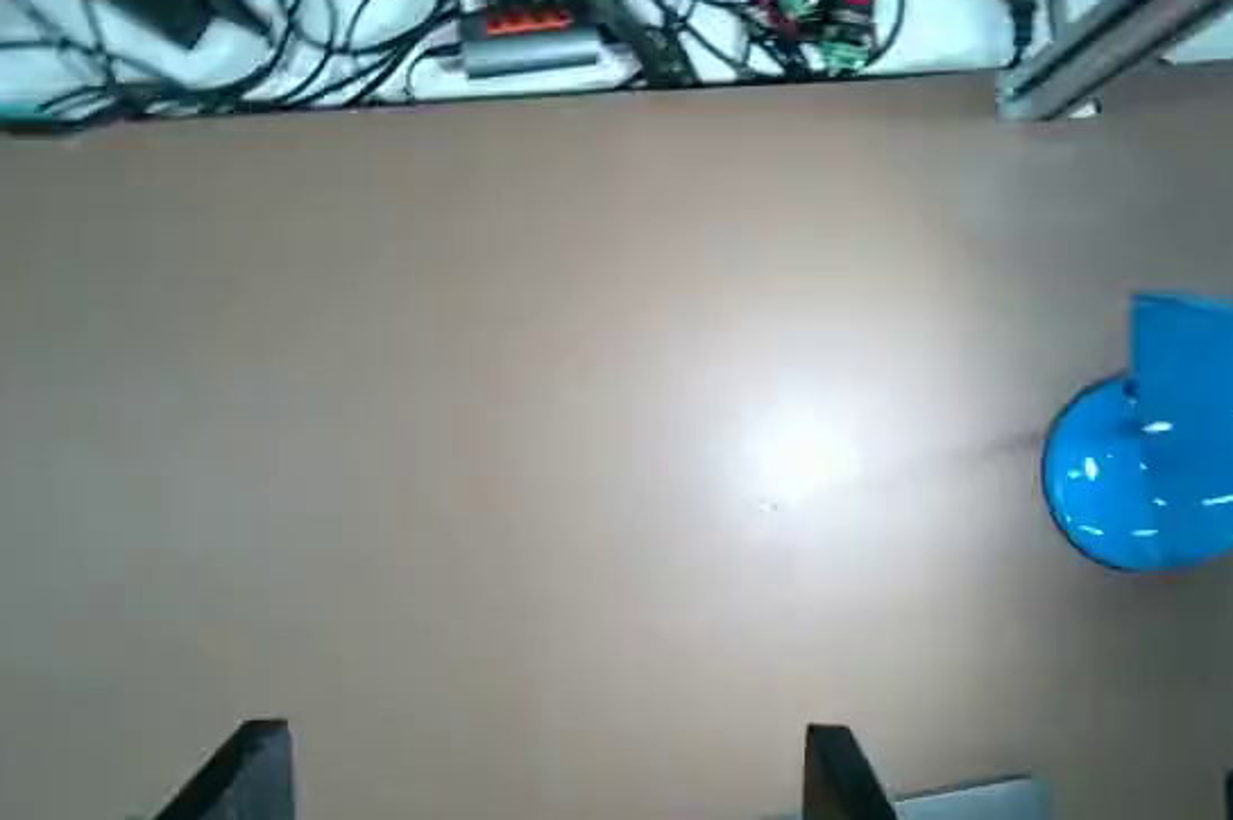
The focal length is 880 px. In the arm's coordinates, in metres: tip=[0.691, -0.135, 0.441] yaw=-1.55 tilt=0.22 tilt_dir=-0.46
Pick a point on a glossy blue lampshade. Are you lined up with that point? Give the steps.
Glossy blue lampshade: pixel (1177, 460)
Going straight down, the gripper lands at: (531, 572)
Offset right in the picture: about 0.250 m
Offset up in the picture: about 0.059 m
Picture right, in the arm's axes = (cos(yaw), sin(yaw)) = (cos(-1.55), sin(-1.55)) = (0.021, -1.000)
Picture up, in the arm's axes = (-sin(yaw), cos(yaw)) = (1.000, 0.021)
Move = offset right * picture right + offset up * picture up = 0.250 * (0.021, -1.000) + 0.059 * (1.000, 0.021) = (0.064, -0.249) m
Target = tip + move = (0.691, -0.135) + (0.064, -0.249) = (0.755, -0.384) m
Length of the move = sqrt(0.064^2 + (-0.249)^2) = 0.257 m
Lined up (within 0.02 m)? 0.257 >= 0.02, so no
